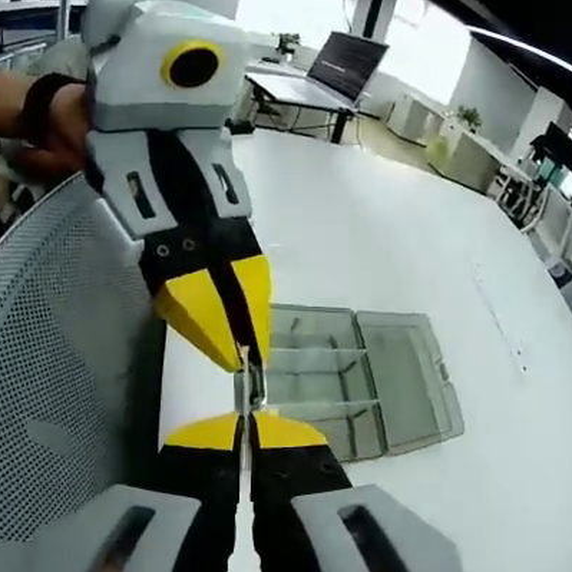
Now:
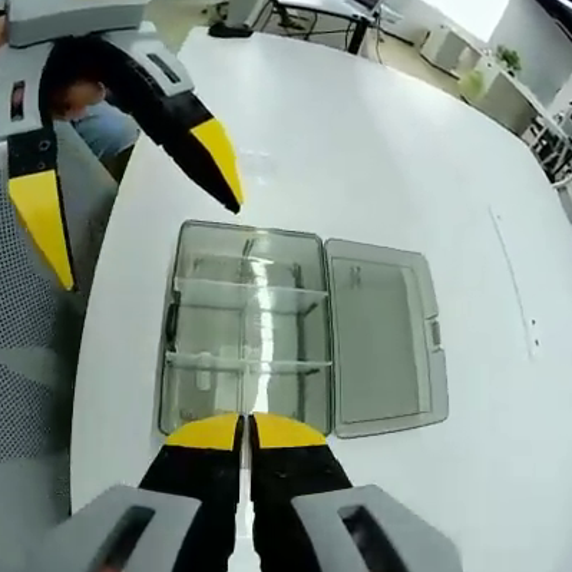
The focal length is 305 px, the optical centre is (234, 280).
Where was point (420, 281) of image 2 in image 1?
[425, 335]
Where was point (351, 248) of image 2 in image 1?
[371, 317]
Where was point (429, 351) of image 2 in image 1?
[441, 386]
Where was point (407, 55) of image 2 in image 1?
[376, 130]
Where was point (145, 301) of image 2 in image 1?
[215, 372]
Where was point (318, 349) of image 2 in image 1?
[362, 395]
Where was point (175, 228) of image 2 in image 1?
hidden
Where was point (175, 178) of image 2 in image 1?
hidden
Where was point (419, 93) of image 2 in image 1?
[398, 175]
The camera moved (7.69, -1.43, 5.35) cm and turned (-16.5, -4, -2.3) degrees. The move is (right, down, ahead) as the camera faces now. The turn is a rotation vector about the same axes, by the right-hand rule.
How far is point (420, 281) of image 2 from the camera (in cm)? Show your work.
In image 1: (425, 335)
Lens distortion: too large to triangulate
Estimated depth: about 25.8 cm
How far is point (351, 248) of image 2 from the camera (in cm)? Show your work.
In image 1: (371, 317)
Lens distortion: too large to triangulate
Estimated depth: about 25.8 cm
